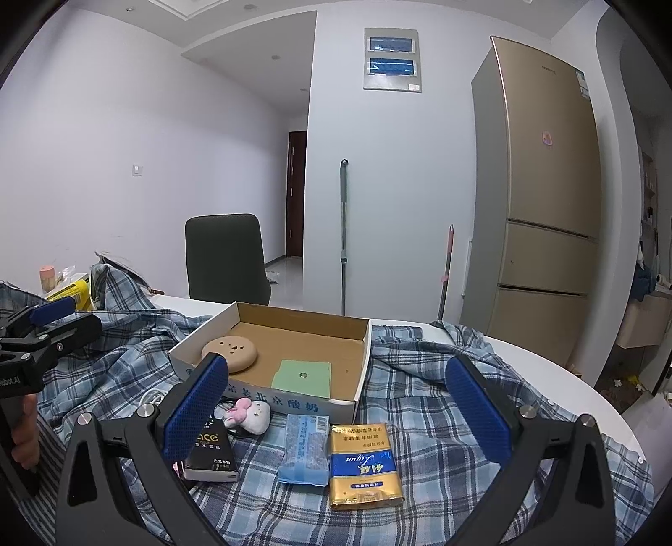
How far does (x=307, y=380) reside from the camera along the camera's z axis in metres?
0.304

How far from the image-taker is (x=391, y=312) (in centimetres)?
149.0

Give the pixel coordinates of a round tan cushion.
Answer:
[229,352]

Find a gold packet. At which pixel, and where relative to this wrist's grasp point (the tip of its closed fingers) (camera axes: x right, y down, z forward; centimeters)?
(364, 466), offset (2.4, 12.0, 4.5)

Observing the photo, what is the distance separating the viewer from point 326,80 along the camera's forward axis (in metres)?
1.198

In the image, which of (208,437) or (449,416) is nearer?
(208,437)

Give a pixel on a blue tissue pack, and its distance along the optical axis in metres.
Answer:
[305, 452], 0.180 metres

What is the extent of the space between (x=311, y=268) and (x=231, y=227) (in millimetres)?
598

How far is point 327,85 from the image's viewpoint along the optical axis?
3.956 feet

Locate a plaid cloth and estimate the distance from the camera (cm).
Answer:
(420, 441), 20.7 cm

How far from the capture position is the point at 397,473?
16.6cm

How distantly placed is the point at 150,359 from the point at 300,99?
12.385 ft

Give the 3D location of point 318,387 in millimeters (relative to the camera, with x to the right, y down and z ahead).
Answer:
(-19, 129, 293)

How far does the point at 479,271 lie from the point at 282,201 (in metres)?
3.538

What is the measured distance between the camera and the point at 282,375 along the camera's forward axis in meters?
0.309

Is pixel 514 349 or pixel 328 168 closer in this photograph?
pixel 514 349

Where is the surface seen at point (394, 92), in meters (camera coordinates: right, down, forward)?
(0.337, -1.055, 1.141)

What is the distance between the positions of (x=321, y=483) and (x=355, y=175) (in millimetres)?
1392

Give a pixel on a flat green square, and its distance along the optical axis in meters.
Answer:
(301, 378), 0.308 meters

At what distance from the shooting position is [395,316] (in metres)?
1.489

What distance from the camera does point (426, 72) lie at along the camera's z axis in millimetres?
1052

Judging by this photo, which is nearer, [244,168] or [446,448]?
[446,448]
